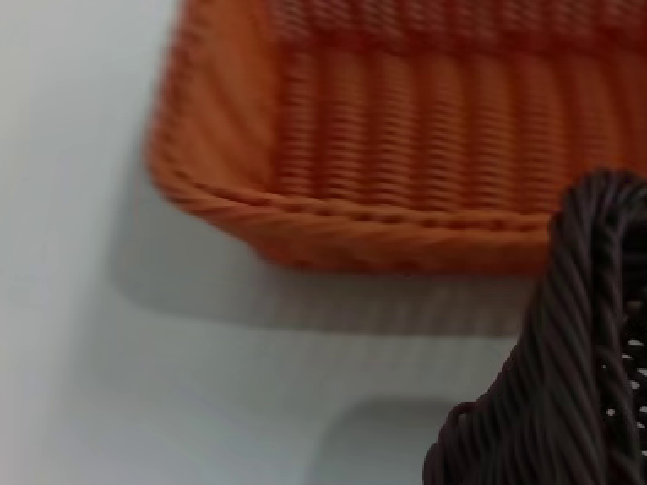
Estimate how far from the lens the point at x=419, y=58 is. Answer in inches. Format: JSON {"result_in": 21.4}
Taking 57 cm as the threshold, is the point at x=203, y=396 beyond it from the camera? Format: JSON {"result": false}
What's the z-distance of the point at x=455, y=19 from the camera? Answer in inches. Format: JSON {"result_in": 21.1}
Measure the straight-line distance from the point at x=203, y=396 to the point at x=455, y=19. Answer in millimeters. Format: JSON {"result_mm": 235}
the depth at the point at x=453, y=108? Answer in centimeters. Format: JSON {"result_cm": 52.0}
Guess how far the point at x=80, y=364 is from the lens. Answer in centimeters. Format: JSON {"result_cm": 46.5}
